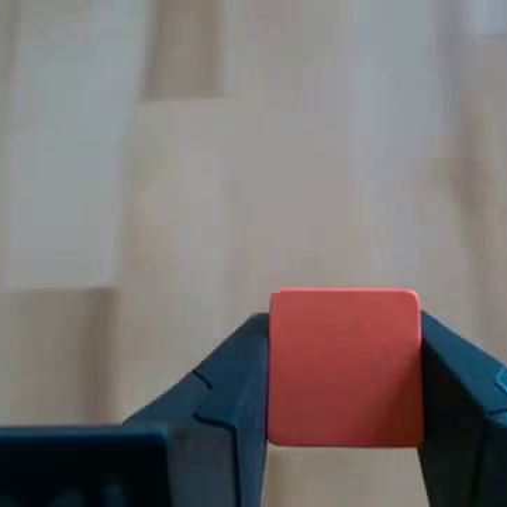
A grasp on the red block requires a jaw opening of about 2.8 centimetres.
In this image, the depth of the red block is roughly 8.6 centimetres.
